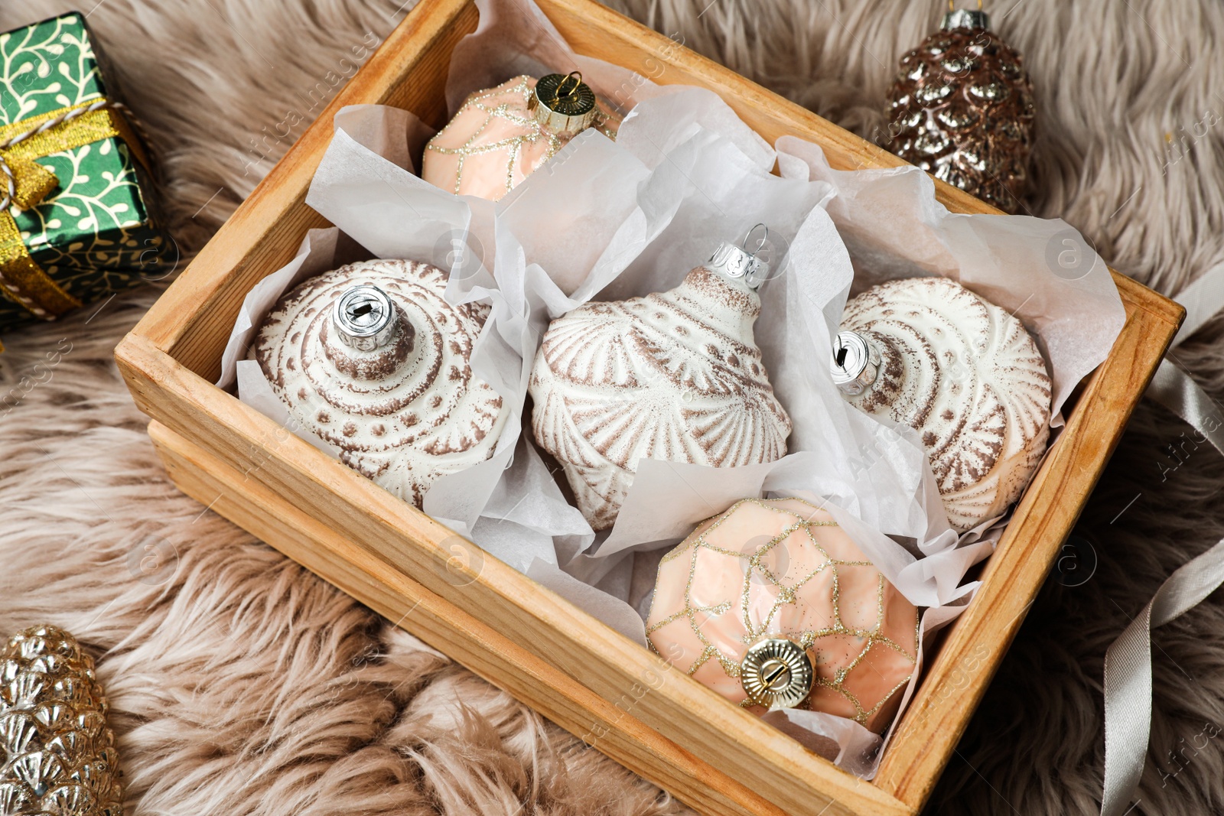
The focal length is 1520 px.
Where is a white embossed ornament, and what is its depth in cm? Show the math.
Location: (658, 385)
Edge pixels: (548, 450), (758, 313)
Size in the image = √((758 − 548)² + (450 − 313)²) = 251 px
True size ≈ 7.8 cm
Depth = focal length × true size / size in the image = 1520 × 7.8 / 251 = 47.2 cm
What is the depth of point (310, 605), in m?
0.54
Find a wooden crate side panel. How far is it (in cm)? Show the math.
Location: (1022, 562)
Edge pixels: (897, 797), (1154, 316)
Size in the image = √((1154 − 897)² + (797 − 316)²) = 545 px
True size ≈ 16.4 cm
Depth = focal length × true size / size in the image = 1520 × 16.4 / 545 = 45.7 cm
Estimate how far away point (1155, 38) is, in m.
0.61
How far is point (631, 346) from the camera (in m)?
0.47
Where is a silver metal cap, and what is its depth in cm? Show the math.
Location: (776, 673)
Edge pixels: (740, 661), (811, 684)
Size in the image = √((811 − 740)² + (684 − 661)²) = 75 px
True size ≈ 2.1 cm
Depth = focal length × true size / size in the image = 1520 × 2.1 / 75 = 42.6 cm
